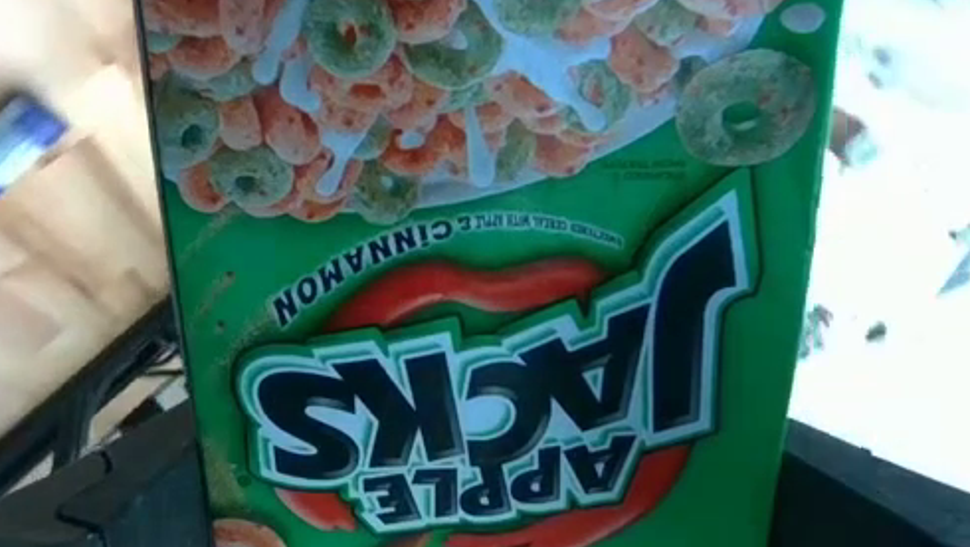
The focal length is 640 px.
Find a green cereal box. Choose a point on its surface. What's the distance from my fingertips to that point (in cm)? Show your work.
Where the fingertips would meet: at (467, 398), depth ≈ 11.0 cm
Green cereal box: at (491, 111), depth ≈ 6.6 cm
Forward = object depth − fingertip depth = 6.6 − 11.0 = -4.4 cm
Right of the fingertips ≈ -0.1 cm
Down from the fingertips ≈ -3.7 cm
Distance = √(forward² + right² + down²) = √((-4.4)² + (-0.1)² + (-3.7)²) = 5.7 cm
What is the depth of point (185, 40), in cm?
6.5
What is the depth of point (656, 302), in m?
0.069
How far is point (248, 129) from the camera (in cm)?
6.7
